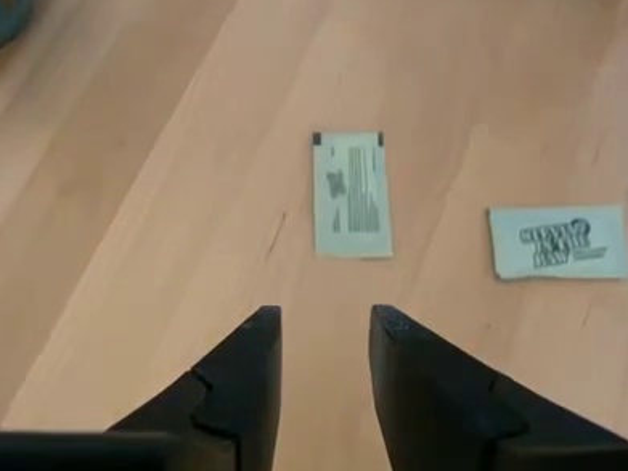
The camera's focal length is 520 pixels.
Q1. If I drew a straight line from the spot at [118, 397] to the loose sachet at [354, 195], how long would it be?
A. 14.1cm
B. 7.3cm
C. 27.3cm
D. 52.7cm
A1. A.

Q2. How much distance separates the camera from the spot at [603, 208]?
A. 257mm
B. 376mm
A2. A.

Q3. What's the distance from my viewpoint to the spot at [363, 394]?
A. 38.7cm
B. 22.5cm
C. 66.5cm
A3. B.

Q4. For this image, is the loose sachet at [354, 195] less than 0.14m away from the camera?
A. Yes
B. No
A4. B.

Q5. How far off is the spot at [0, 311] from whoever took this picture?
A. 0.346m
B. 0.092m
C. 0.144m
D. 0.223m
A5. D.

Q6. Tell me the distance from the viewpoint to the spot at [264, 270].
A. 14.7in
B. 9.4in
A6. B.

